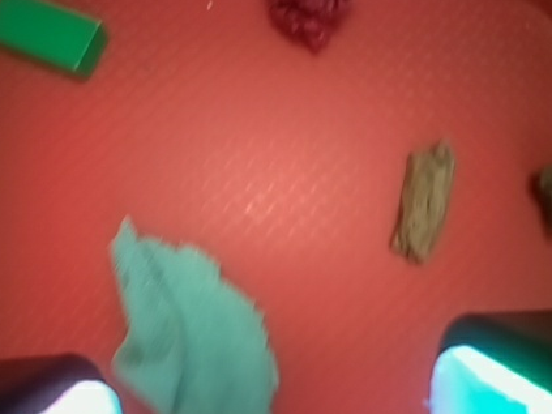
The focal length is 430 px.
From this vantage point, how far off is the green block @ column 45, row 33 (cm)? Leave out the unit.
22.8
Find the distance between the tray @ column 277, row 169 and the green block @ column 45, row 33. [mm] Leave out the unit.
144
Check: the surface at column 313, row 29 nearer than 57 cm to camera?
Yes
